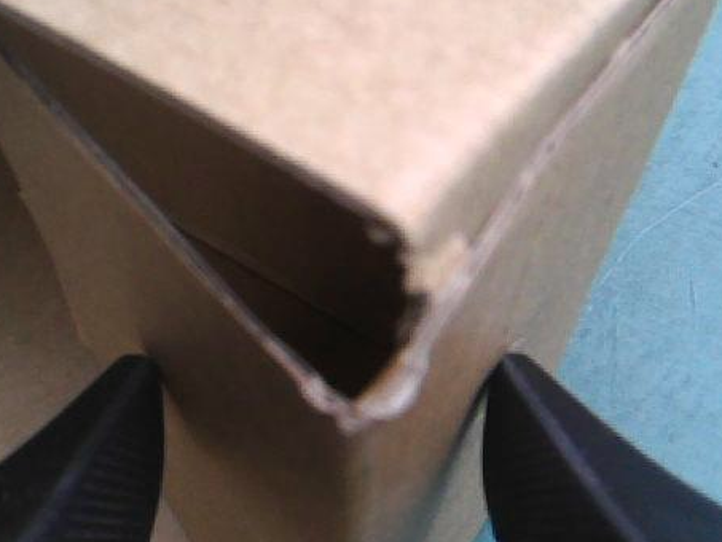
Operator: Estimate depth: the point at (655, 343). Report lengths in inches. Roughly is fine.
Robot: 11 inches.
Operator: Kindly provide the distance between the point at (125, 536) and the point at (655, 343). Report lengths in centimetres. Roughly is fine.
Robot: 21 centimetres.
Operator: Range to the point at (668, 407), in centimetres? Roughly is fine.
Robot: 26 centimetres.
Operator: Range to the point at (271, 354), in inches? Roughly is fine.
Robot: 3 inches.
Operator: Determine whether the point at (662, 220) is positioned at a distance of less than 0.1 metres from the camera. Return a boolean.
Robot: False
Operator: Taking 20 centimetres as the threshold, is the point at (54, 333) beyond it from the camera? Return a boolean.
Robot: True
